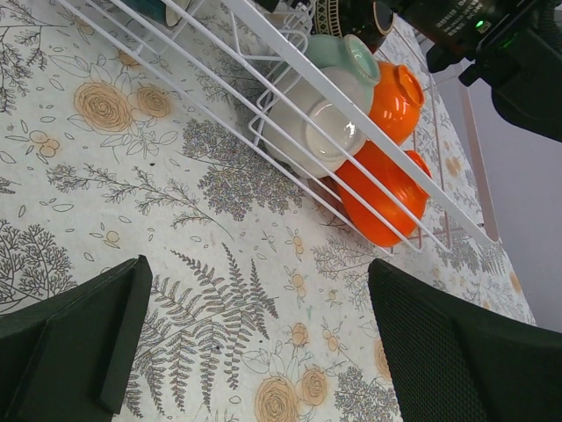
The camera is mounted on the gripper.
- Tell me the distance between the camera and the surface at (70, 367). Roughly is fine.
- 87 millimetres
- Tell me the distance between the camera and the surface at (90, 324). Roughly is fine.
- 97 millimetres
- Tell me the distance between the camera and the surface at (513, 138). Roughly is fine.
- 770 millimetres
